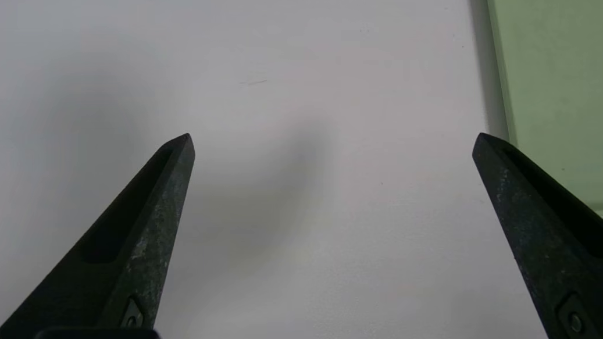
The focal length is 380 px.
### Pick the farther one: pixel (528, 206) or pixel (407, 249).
pixel (407, 249)

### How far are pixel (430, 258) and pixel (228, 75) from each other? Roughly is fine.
approx. 16 cm

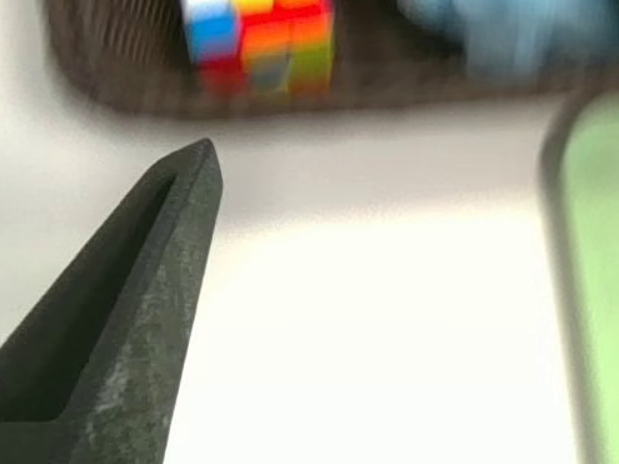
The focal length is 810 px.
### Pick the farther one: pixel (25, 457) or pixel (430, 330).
pixel (430, 330)

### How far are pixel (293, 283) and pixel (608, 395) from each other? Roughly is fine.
approx. 15 cm

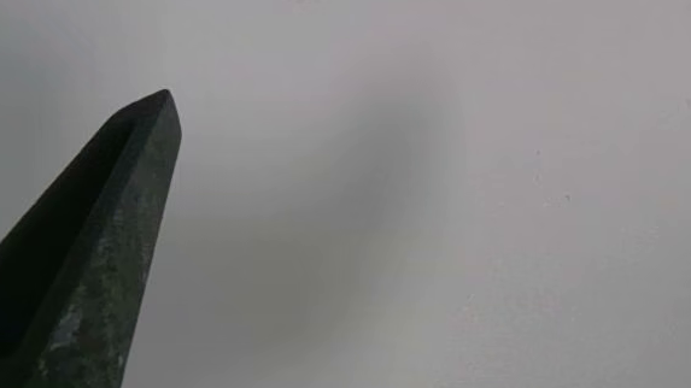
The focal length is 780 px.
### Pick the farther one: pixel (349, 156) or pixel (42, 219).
pixel (349, 156)

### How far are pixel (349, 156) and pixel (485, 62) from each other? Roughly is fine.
approx. 5 cm

